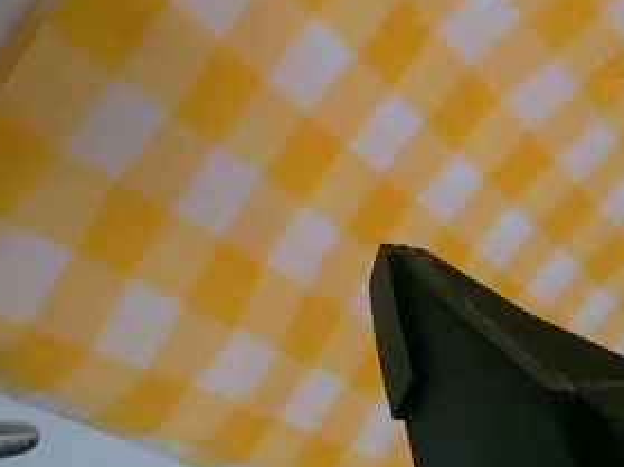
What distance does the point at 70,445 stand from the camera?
34.1cm

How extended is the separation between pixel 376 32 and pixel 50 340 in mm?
148

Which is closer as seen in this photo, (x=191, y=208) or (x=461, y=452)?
(x=461, y=452)

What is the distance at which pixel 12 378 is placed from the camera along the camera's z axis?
28.1 cm

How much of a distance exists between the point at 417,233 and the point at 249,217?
3.46 inches

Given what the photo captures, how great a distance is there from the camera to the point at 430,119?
33.6cm

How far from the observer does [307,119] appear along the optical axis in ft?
0.993

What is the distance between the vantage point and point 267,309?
1.103 ft

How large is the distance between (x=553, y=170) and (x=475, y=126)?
6.0 cm

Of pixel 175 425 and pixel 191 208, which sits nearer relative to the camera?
pixel 191 208

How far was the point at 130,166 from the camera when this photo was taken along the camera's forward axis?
0.864 feet

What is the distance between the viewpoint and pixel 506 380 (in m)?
0.101

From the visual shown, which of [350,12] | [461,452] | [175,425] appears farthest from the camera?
[175,425]

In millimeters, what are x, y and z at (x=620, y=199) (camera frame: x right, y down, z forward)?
(141, -17, 433)

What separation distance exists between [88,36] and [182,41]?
1.14 inches

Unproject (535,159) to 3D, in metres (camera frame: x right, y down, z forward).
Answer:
(0.091, -0.032, 0.382)

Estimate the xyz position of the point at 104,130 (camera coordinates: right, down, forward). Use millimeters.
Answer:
(-61, -30, 250)

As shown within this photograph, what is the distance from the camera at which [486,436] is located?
0.356ft

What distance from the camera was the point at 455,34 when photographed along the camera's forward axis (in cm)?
31.9

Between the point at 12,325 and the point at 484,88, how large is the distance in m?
0.194

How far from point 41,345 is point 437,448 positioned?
176 mm

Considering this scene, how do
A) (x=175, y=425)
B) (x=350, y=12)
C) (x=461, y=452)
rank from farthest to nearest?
(x=175, y=425) > (x=350, y=12) > (x=461, y=452)
